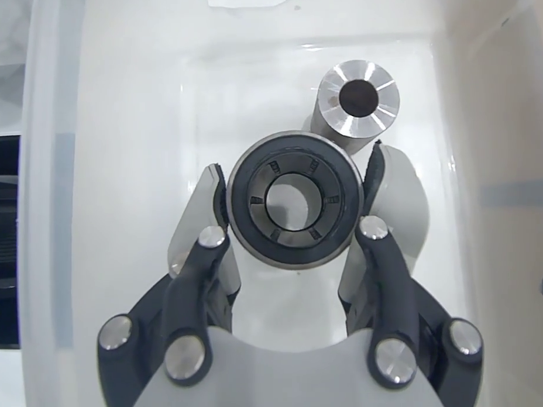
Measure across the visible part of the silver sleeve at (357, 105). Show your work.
Actual size ≈ 3.8 cm
Edge pixels: (319, 83), (390, 125)
Size in the image = √((390 − 319)² + (125 − 83)²) = 82 px
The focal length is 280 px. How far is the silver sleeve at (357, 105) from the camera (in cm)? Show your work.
Depth = focal length × actual size ÷ size in the image = 280 × 3.8 ÷ 82 = 13.0 cm
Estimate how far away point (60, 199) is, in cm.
8.4
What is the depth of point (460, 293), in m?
0.17
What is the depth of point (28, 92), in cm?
7.8
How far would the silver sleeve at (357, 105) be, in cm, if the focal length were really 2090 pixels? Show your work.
Depth = focal length × actual size ÷ size in the image = 2090 × 3.8 ÷ 82 = 96.9 cm
